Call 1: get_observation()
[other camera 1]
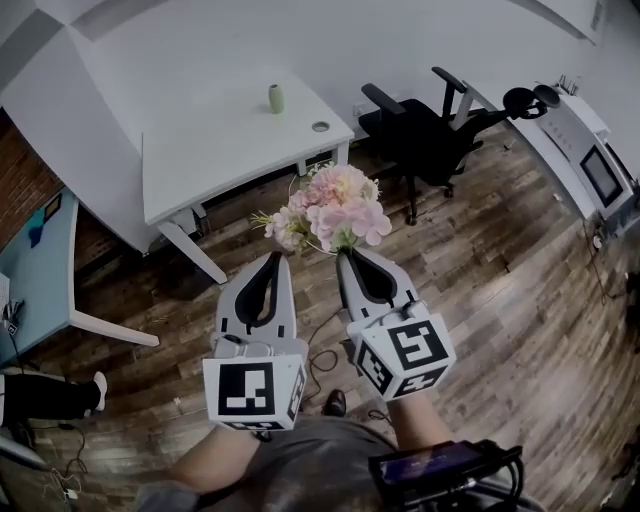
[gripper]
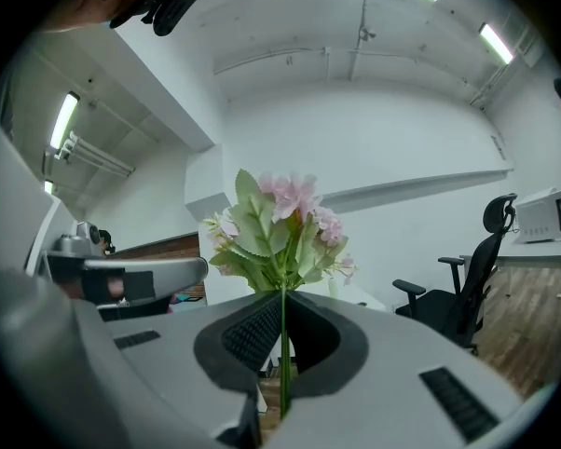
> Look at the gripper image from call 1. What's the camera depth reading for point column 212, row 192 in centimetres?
101.7
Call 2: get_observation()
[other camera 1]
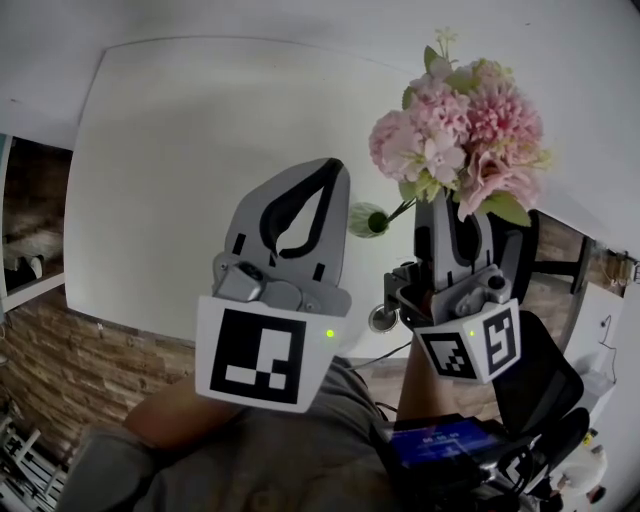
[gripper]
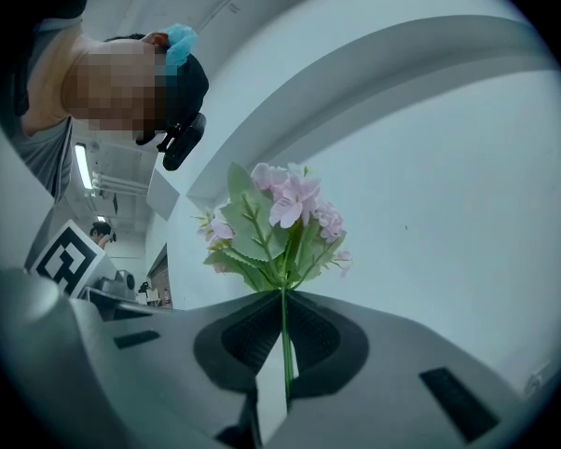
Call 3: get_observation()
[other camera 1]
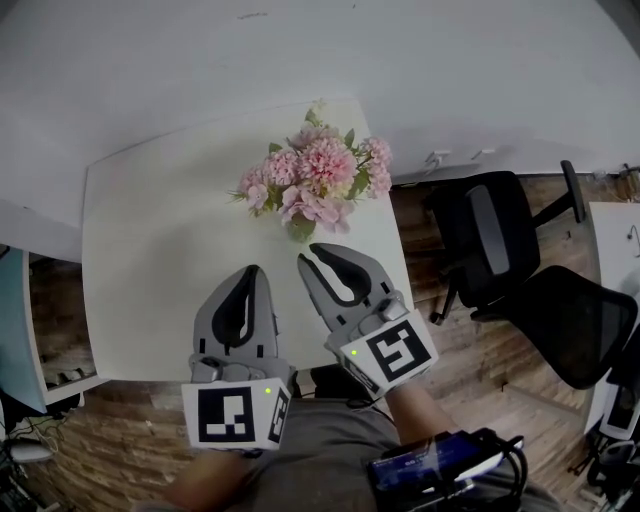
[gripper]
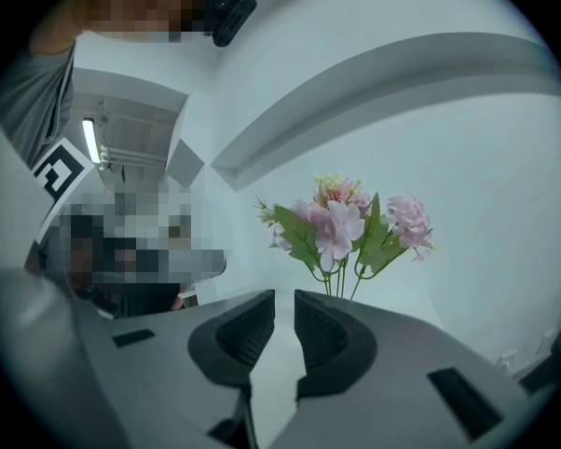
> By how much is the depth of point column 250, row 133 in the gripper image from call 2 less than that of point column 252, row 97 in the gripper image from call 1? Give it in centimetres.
94.9
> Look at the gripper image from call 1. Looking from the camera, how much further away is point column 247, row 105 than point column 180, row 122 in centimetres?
57.8
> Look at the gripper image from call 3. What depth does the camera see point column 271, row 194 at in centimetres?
62.2
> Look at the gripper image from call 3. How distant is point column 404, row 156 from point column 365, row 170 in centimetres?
12.6
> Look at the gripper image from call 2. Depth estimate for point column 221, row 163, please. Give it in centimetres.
52.3
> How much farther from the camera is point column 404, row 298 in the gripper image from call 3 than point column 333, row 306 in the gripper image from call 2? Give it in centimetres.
22.0
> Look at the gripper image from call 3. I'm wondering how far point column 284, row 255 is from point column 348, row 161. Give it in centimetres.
42.8
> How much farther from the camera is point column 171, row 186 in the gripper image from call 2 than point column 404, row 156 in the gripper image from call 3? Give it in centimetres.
32.6
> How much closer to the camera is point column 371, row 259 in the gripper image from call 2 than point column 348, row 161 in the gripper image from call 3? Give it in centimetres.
12.5
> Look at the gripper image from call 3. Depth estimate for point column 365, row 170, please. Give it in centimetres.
37.4
